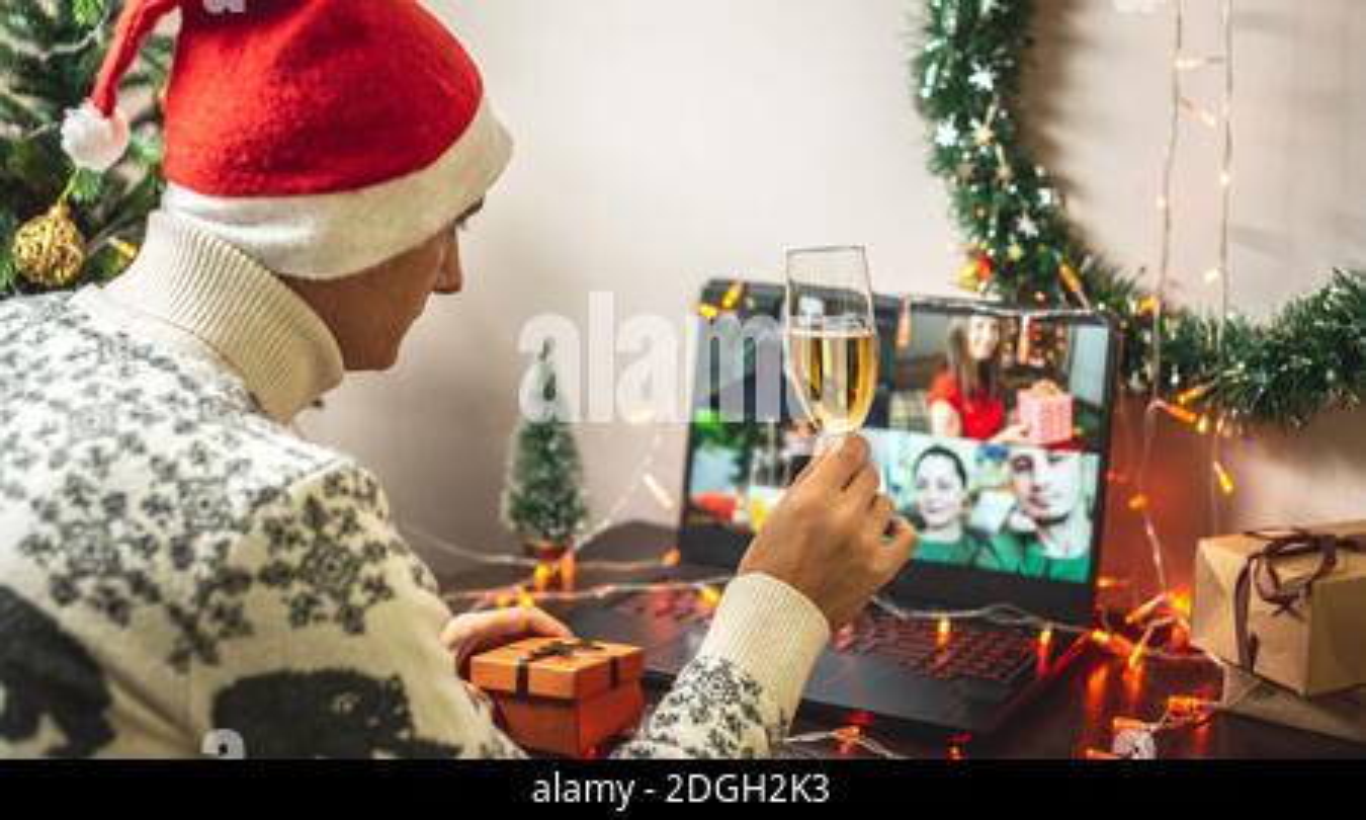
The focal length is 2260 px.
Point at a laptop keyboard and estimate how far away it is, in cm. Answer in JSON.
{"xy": [884, 639], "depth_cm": 180.5}
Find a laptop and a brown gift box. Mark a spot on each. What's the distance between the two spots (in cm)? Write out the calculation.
Laptop: pixel (936, 478), depth ≈ 190.8 cm
Brown gift box: pixel (563, 690), depth ≈ 156.1 cm
Offset across the image ≈ 32.7 cm
Depth offset = 190.8 − 156.1 = 34.7 cm
Distance = √(offset across the image² + depth offset²) = √(32.7² + 34.7²) = 47.7 cm
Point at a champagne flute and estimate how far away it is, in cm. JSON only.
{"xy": [830, 338], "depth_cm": 155.2}
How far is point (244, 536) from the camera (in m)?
1.230
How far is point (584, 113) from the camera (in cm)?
220.8
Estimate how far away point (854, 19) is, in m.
2.024
